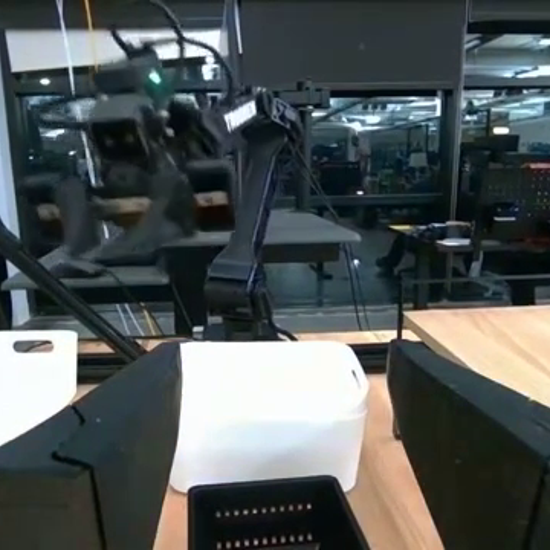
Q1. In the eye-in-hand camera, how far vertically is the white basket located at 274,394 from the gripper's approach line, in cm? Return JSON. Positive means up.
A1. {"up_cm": -25.2}

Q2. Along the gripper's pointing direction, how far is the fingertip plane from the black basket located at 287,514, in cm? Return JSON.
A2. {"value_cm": 19.1}

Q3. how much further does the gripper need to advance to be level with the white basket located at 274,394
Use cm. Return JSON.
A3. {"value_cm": 35.8}

